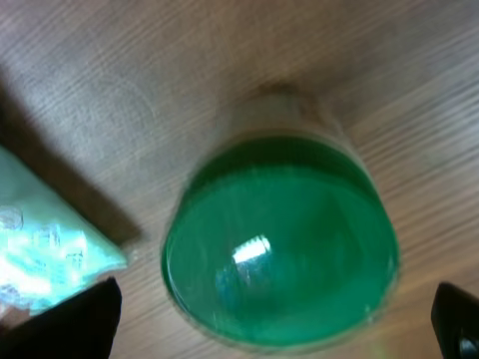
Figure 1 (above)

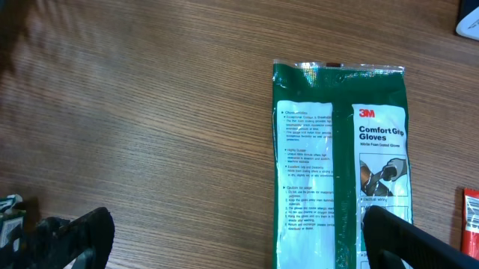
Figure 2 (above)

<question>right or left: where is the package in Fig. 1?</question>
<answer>Left</answer>
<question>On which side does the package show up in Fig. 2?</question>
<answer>Right</answer>
